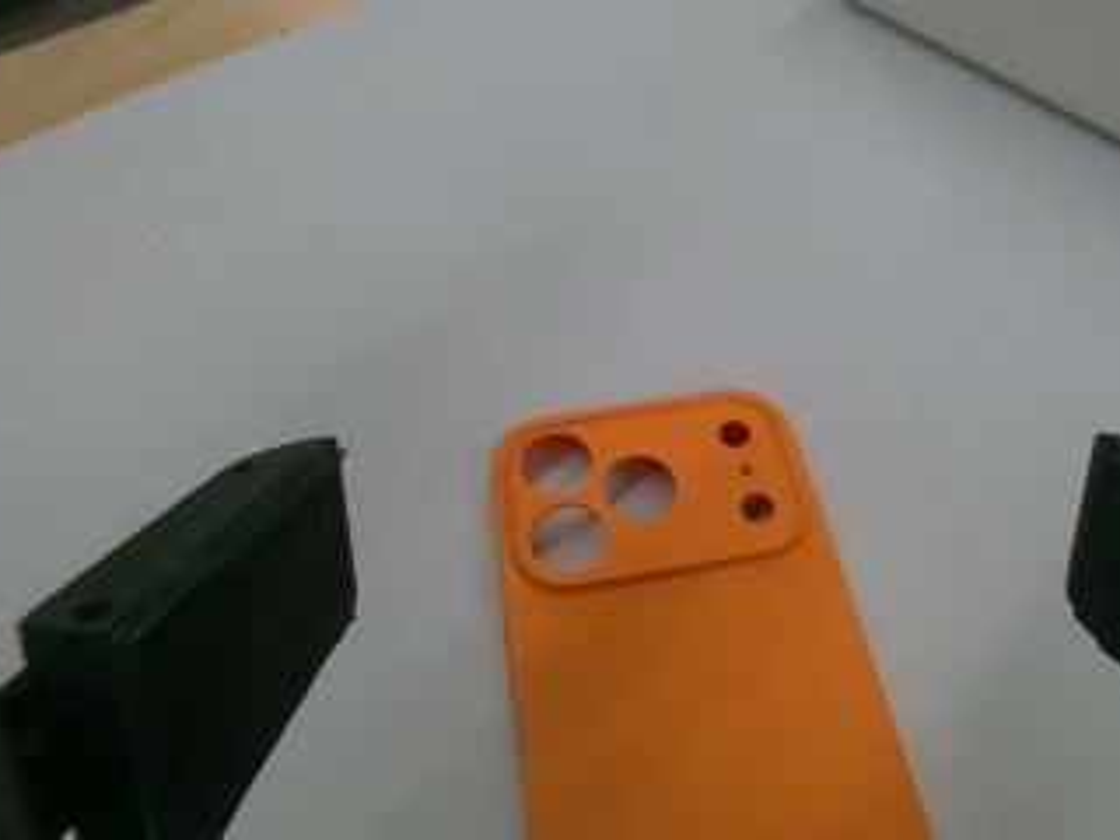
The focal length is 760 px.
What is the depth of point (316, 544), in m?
0.083
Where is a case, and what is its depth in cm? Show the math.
Pixel: (677, 645)
Edge pixels: (509, 652), (857, 610)
Size in the image = √((857 − 509)² + (652 − 610)²) = 351 px
True size ≈ 7.5 cm
Distance from the camera = focal length × true size ÷ size in the image = 760 × 7.5 ÷ 351 = 16.2 cm
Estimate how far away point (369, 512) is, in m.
0.187
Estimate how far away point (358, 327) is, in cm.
21.7
